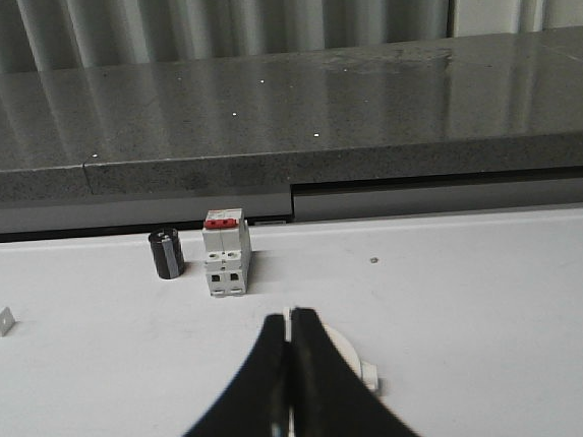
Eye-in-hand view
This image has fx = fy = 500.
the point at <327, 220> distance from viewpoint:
603 mm
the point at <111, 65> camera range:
1106 mm
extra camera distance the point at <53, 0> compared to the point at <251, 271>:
528 mm
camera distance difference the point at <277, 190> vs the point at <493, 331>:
167 mm
